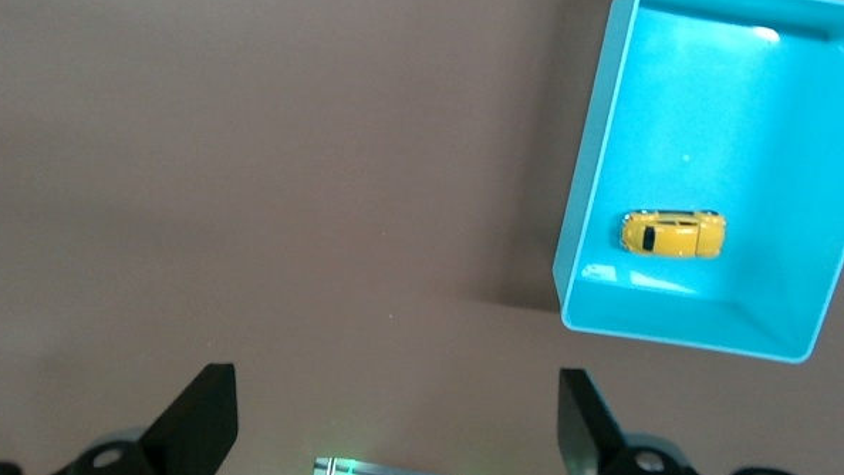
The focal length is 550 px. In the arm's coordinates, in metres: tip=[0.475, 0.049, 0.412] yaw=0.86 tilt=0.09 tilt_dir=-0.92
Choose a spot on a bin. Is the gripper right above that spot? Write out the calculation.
Bin: pixel (584, 219)
Spot straight below the gripper: (431, 156)
Error right in the picture: about 0.132 m
Error up in the picture: about -0.037 m
Picture right, in the arm's axes = (cos(yaw), sin(yaw)) = (cos(0.86), sin(0.86)) = (0.652, 0.758)
Picture up, in the arm's axes = (-sin(yaw), cos(yaw)) = (-0.758, 0.652)
Move = error right * picture right + error up * picture up = 0.132 * (0.652, 0.758) + (-0.037) * (-0.758, 0.652) = (0.114, 0.076) m
Goal = tip + move = (0.475, 0.049) + (0.114, 0.076) = (0.589, 0.125) m
Length of the move = sqrt(0.114^2 + 0.076^2) = 0.137 m
Lined up (within 0.02 m)? 0.137 >= 0.02, so no
